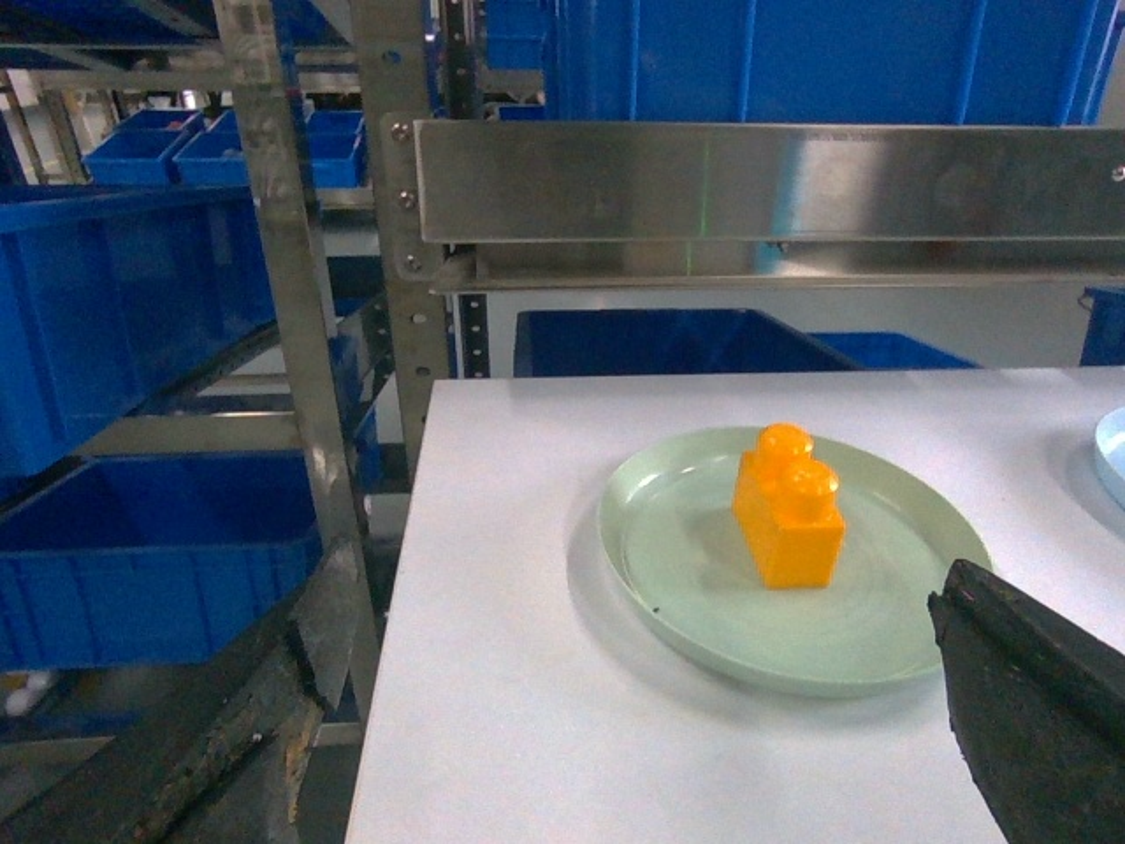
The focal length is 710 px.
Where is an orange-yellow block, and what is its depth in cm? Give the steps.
Position in the image: (783, 505)
Edges: (774, 426), (799, 586)
Span in pixels = √((799 − 774)² + (586 − 426)²) = 162 px
Real span ≈ 7.5 cm
Depth = focal length × real span / span in pixels = 710 × 7.5 / 162 = 32.9 cm
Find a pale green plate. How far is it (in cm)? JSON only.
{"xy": [853, 637], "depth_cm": 30.3}
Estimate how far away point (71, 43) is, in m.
0.783
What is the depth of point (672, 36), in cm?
39.2
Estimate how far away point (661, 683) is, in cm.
28.6
